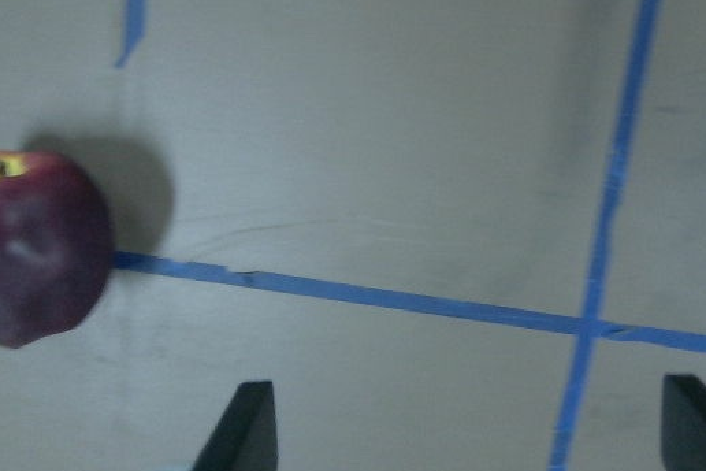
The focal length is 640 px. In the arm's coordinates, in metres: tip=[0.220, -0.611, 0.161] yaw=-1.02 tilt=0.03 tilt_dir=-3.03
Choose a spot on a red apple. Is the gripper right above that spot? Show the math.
Red apple: pixel (45, 232)
Spot straight below the gripper: (444, 231)
Error right in the image: about -0.174 m
Error up in the image: about 0.017 m
Image right, in the arm's axes = (cos(yaw), sin(yaw)) = (cos(-1.02), sin(-1.02)) = (0.523, -0.852)
Image up, in the arm's axes = (-sin(yaw), cos(yaw)) = (0.852, 0.523)
Move = error right * image right + error up * image up = -0.174 * (0.523, -0.852) + 0.017 * (0.852, 0.523) = (-0.077, 0.157) m
Goal = tip + move = (0.220, -0.611) + (-0.077, 0.157) = (0.143, -0.454) m
Distance to move = sqrt((-0.077)^2 + 0.157^2) = 0.175 m
Lined up (within 0.02 m)? 0.175 >= 0.02, so no
